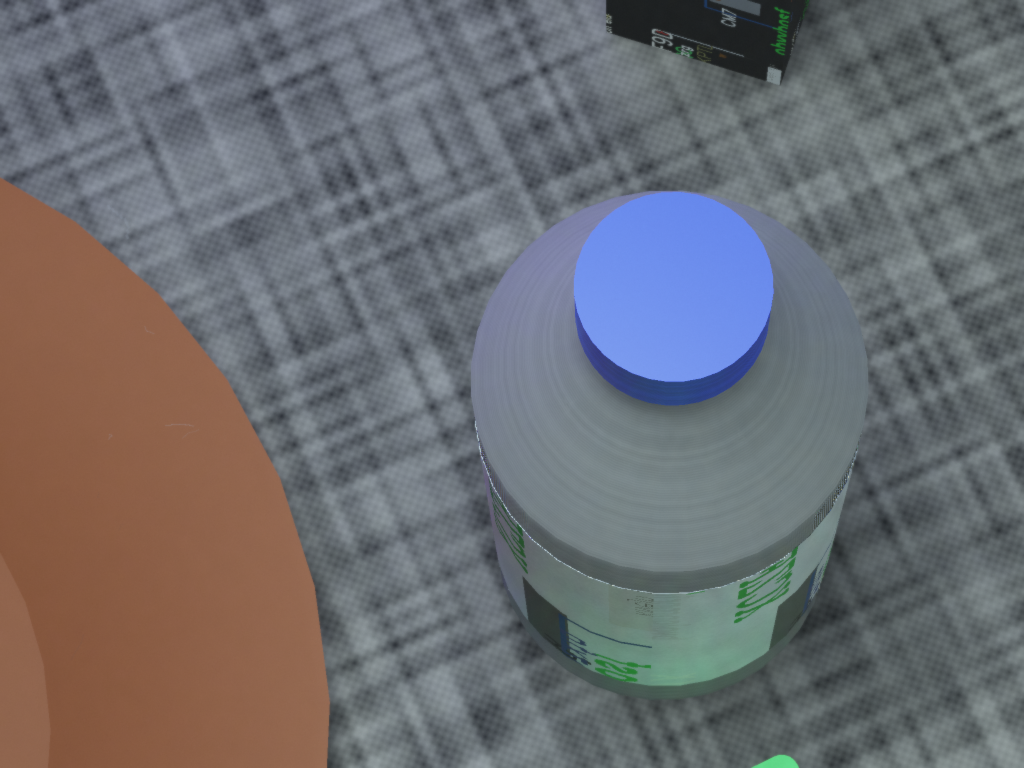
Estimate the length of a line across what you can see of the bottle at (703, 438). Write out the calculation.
Physical size ~ 6.4 cm
Opposite edges: (484, 475), (865, 411)
Size in the image = sqrt((865 - 484)**2 + (475 - 411)**2) = 386 px
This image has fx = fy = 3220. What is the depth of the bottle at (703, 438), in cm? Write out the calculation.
Depth = focal length * physical size / size in the image = 3220 * 6.4 / 386 = 53.4 cm
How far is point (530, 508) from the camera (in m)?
0.524
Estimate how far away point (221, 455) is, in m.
0.631
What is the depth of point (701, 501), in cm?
51.1
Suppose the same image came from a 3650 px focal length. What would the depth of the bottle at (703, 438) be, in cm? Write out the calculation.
Depth = focal length * physical size / size in the image = 3650 * 6.4 / 386 = 60.5 cm
